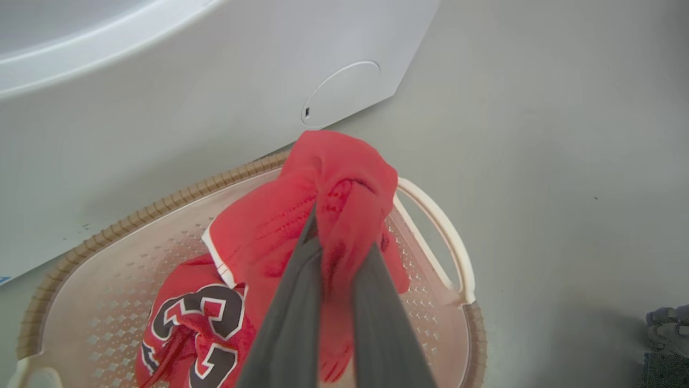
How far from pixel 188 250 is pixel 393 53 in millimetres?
310

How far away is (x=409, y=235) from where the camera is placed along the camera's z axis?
26.3 cm

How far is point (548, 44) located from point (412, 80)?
31.4 cm

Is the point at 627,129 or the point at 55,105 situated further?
the point at 627,129

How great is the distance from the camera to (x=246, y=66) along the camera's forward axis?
0.685 ft

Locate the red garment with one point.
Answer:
(280, 221)

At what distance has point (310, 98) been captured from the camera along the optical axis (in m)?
0.296

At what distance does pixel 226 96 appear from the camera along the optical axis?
0.741 ft

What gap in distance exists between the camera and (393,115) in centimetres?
43.8

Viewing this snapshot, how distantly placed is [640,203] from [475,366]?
18.67 inches

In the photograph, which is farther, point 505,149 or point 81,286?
point 505,149

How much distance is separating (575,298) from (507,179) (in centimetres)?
19.5

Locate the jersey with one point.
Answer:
(199, 318)

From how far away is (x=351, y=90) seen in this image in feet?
1.069

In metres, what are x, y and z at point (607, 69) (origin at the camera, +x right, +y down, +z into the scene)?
(0.535, -0.237, 0.508)

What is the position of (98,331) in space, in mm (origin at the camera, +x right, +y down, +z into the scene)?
(-194, 115, 202)

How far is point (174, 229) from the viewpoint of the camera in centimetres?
23.7

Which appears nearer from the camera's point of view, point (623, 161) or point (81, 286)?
point (81, 286)

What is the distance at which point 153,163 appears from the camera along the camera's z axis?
0.828 feet
